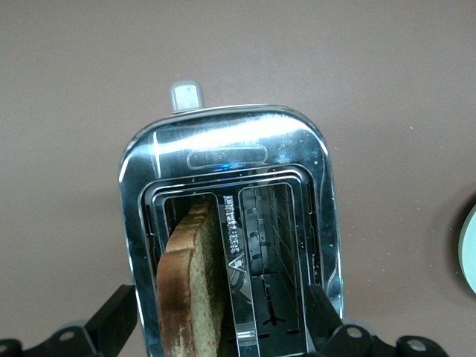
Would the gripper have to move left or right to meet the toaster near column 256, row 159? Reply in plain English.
With the gripper as reference, the toaster near column 256, row 159 sits to the right.

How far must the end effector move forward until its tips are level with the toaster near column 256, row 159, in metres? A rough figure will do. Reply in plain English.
Ignoring sideways offset, the toaster near column 256, row 159 is ahead of the fingertips along the gripper's axis by 0.04m.

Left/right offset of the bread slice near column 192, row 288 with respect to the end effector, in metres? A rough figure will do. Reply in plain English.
Measured left/right from the fingertips, the bread slice near column 192, row 288 sits 0.02m left.

